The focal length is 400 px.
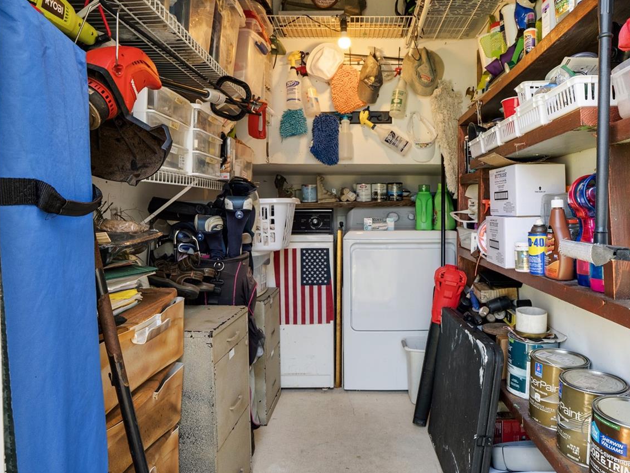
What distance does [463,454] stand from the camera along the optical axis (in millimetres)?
1745

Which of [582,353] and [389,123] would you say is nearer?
[582,353]

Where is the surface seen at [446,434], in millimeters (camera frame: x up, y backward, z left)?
(-1017, -2003, -685)

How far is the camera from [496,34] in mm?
1970

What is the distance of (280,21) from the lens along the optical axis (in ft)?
9.68

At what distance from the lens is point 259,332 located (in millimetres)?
2414

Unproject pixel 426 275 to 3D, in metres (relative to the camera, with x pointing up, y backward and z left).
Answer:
(-0.29, -2.95, -0.85)

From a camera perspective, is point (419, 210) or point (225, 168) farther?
point (419, 210)

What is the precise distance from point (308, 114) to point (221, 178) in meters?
1.12

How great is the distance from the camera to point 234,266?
85.3 inches

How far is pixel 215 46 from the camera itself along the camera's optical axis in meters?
2.07

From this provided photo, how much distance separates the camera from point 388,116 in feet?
9.91

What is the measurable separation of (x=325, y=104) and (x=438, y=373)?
213 cm

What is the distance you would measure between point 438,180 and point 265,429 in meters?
2.50

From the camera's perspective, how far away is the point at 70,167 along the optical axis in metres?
0.95

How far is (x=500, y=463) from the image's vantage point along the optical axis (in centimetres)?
174

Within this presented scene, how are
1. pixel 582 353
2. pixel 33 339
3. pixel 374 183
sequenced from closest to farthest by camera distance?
pixel 33 339 < pixel 582 353 < pixel 374 183

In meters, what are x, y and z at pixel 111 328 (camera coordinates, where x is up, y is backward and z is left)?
(-0.24, -1.10, 0.53)

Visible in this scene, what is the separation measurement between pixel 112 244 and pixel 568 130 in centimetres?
143

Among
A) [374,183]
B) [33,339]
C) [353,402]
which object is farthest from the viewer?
[374,183]

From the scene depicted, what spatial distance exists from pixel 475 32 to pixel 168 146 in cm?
256

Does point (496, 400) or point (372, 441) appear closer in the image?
point (496, 400)

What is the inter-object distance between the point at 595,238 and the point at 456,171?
1.92 metres
